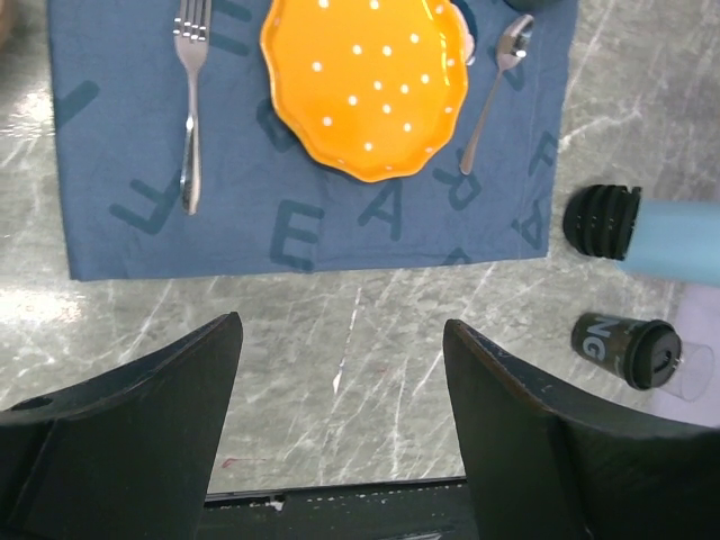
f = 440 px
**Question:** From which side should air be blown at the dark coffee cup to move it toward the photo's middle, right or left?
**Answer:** right

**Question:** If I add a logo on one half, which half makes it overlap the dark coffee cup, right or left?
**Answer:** right

